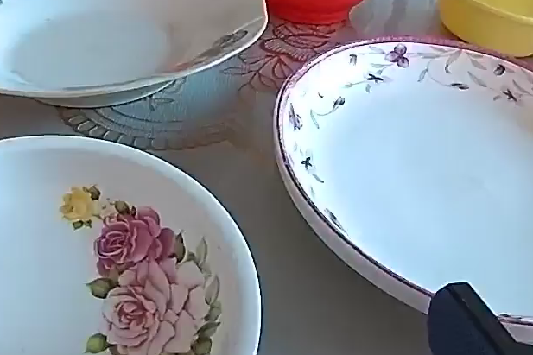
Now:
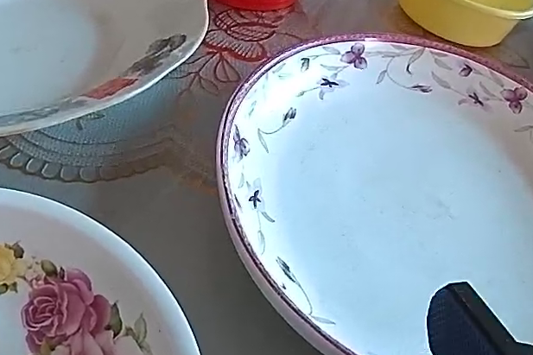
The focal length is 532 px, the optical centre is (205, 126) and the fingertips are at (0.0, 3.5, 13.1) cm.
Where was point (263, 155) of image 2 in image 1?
[314, 131]
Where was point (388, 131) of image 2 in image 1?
[428, 119]
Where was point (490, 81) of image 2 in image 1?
[522, 78]
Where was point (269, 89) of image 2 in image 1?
[320, 77]
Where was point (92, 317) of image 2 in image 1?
[158, 247]
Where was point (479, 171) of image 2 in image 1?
[512, 154]
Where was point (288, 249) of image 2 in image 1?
[336, 205]
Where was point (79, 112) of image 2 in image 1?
[152, 86]
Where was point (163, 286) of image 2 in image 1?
[227, 216]
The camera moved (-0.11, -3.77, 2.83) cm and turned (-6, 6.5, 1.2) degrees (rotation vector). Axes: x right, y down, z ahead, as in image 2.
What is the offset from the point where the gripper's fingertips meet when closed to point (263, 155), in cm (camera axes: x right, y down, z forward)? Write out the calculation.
Same point in image 1: (314, 131)
Lens distortion: small
Without the rotation = (314, 131) rotated by (6, -6.5, -1.2) degrees = (252, 74)
Parallax in y = 74 - 155 = -81 px
Pixels from centre = 74 - 126 = -52 px
Depth = (focal length * move down - pixels from centre * move ahead) / parallax = (532 * (-3.77) - (-52) * 2.83) / (-81) = (-2005.64 - (-147.16)) / (-81) = -1858.48 / (-81) = 22.9 cm
Right of the camera = (x - centre x) * depth / focal length = (263 - 205) * 22.9 / 532 = 2.5 cm
Down from the camera = (y - centre y) * depth / focal length = (155 - 126) * 22.9 / 532 = 1.2 cm
From the fingertips = (right, down, depth) - fingertips = (2.5, 1.2, 22.9) - (0.0, 3.5, 13.1) = (2.5, -2.3, 9.8) cm
Between the fingers? no
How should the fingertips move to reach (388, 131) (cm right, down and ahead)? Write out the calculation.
Same point in image 1: (428, 119)
Lens distortion: significant, but it mostly cancels in the depth
Without the rotation = (428, 119) rotated by (6, -6.5, -1.2) degrees = (360, 60)
Parallax in y = 60 - 131 = -71 px
Pixels from centre = 60 - 126 = -66 px
Depth = (focal length * move down - pixels from centre * move ahead) / parallax = (532 * (-3.77) - (-66) * 2.83) / (-71) = (-2005.64 - (-186.78)) / (-71) = -1818.86 / (-71) = 25.6 cm
Right of the camera ≈ 9.2 cm
Down from the camera ≈ 0.3 cm
From the fingertips = (right, down, depth) - fingertips = (9.2, 0.3, 25.6) - (0.0, 3.5, 13.1) = (9.2, -3.2, 12.5) cm
Between the fingers? no
